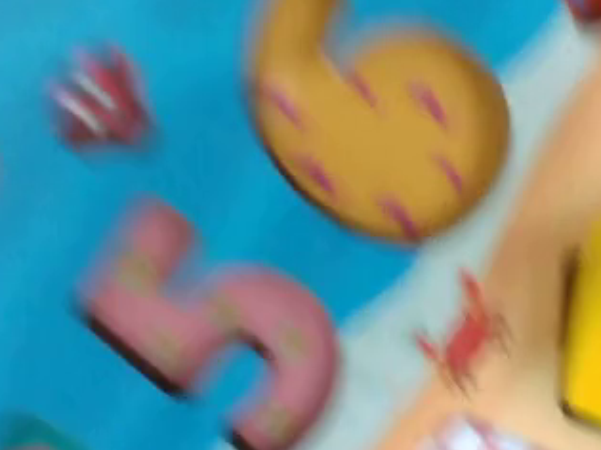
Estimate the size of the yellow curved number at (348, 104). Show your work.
Physical span ≈ 3.7 cm
Endpoints: (252, 52), (492, 183)
Apparent span = √((492 - 252)² + (183 - 52)²) = 273 px
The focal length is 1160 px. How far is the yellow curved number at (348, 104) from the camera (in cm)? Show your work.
Depth = focal length · physical span / apparent span = 1160 · 3.7 / 273 = 15.7 cm
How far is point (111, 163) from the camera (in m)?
0.161
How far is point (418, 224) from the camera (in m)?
0.160
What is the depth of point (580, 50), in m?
0.151
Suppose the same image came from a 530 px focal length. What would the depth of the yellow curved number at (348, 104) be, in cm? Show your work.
Depth = focal length · physical span / apparent span = 530 · 3.7 / 273 = 7.2 cm
